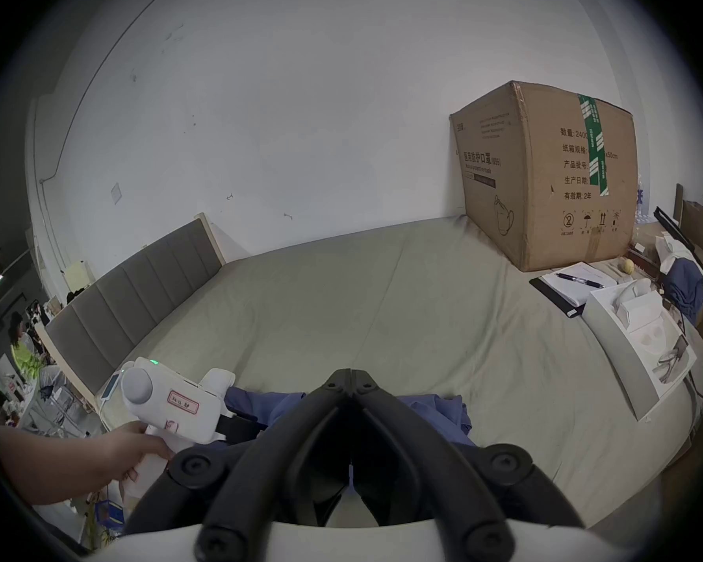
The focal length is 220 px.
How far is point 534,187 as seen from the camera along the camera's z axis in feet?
1.271

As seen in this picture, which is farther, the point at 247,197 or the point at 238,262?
the point at 238,262

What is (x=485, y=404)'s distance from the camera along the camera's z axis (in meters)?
0.265

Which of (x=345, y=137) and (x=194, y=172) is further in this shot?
(x=194, y=172)

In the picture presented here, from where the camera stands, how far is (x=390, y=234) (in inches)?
38.30

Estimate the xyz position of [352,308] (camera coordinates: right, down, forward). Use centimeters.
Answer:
(0.3, 7.0, 56.6)

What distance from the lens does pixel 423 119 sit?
2.688 ft

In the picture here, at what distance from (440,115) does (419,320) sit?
945 mm

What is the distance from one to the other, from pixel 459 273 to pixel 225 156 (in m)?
1.302

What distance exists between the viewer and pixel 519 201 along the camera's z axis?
0.454 m

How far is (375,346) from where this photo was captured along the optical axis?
0.435m

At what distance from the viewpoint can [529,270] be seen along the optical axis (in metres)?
0.495

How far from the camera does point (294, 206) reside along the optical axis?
3.716 feet

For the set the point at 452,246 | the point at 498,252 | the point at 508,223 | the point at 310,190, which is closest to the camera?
the point at 508,223

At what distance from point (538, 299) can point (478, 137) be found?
569 millimetres

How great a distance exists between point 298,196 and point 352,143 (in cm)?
38.9

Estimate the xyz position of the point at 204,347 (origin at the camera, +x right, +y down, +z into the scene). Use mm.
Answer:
(-439, 202, 562)

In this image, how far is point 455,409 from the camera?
0.846ft

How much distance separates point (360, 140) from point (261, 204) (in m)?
0.640

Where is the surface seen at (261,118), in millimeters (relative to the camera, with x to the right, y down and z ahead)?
(-460, -837, 895)

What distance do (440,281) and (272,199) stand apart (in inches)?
38.61

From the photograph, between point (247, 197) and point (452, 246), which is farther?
point (247, 197)

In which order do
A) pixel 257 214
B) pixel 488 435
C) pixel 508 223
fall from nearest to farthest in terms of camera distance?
pixel 488 435, pixel 508 223, pixel 257 214
